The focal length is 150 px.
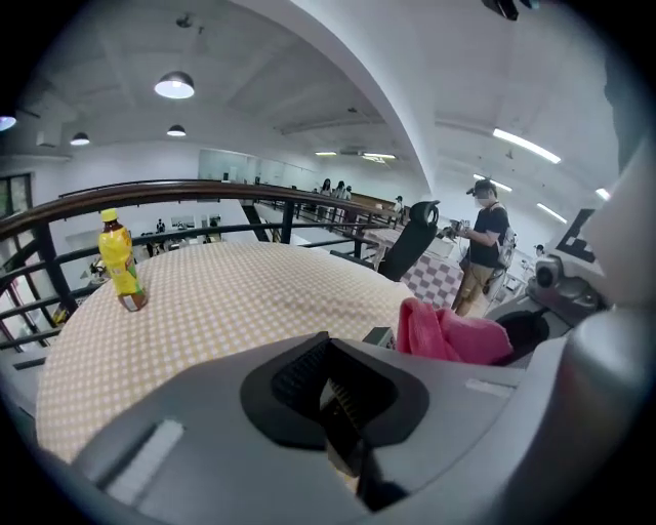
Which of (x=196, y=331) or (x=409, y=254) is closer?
(x=196, y=331)

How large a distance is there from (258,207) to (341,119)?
5067mm

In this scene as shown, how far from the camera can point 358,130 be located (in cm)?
451.0

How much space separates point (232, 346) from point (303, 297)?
0.680 ft

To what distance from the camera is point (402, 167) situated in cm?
567.5

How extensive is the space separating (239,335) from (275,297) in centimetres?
13.4

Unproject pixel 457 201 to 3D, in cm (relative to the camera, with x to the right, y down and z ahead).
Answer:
(522.2, -234.7, 492.9)

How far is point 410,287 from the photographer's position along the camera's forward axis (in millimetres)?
1413

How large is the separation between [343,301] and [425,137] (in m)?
4.476

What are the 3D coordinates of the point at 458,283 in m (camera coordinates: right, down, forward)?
(1.158, 0.212, 1.122)

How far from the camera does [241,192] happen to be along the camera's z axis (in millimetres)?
726

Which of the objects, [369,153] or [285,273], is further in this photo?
[369,153]

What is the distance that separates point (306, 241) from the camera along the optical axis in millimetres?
4808

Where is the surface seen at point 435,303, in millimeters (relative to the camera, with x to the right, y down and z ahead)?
(1027, 417, 1281)

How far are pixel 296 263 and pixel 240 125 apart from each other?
7.347m

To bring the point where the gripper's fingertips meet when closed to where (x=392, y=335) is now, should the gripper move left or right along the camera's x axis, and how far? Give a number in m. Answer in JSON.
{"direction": "right", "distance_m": 0.082}

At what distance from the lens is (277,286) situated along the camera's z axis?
0.416 m

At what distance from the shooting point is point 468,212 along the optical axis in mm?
4735

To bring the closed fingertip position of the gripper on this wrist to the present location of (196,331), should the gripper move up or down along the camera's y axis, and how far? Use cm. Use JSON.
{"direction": "down", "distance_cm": 8.7}

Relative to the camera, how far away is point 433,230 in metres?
0.765

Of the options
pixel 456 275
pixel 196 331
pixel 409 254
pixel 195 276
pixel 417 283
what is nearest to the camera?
pixel 196 331

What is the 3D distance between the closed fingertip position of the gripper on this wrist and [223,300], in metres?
0.330

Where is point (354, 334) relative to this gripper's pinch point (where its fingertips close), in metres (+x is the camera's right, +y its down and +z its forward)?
(0.050, 0.114, 0.212)

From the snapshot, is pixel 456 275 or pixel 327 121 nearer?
pixel 456 275

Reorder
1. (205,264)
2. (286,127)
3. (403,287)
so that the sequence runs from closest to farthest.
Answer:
(205,264) < (403,287) < (286,127)

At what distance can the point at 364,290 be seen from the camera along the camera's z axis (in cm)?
50.1

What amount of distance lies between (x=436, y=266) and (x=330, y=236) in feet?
11.206
